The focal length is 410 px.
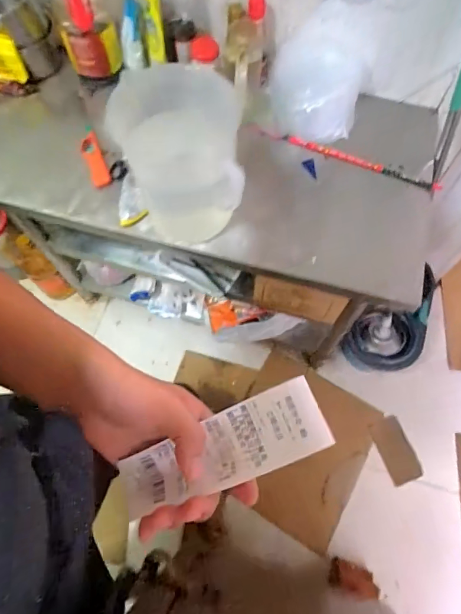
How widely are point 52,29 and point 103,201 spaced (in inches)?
14.92

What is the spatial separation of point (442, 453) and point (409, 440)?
10.2cm

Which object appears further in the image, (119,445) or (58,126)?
(58,126)

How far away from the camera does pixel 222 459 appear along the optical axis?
1.116ft

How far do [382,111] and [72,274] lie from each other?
1083 mm

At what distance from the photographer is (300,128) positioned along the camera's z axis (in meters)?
0.83

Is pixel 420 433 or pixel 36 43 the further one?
pixel 420 433

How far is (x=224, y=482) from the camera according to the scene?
1.088 feet

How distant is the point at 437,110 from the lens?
0.90 meters

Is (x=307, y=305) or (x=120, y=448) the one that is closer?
(x=120, y=448)

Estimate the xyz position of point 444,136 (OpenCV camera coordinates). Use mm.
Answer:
(460, -369, 844)

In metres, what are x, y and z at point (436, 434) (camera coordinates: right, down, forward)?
(0.693, 0.424, 1.399)

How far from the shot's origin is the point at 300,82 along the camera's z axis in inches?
32.64

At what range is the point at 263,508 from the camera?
1.37m

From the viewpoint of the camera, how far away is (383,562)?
1320 millimetres

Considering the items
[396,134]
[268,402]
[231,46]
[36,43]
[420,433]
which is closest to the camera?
[268,402]

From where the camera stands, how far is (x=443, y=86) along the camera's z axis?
862 mm

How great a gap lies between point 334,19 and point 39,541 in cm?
99.2

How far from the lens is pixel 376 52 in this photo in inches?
33.56

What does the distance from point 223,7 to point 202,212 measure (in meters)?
0.47

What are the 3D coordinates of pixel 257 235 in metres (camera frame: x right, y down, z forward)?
(0.053, -0.140, 0.782)

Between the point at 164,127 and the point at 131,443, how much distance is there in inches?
21.84

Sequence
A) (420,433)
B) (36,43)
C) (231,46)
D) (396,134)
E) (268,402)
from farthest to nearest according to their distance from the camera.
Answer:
(420,433) → (396,134) → (36,43) → (231,46) → (268,402)
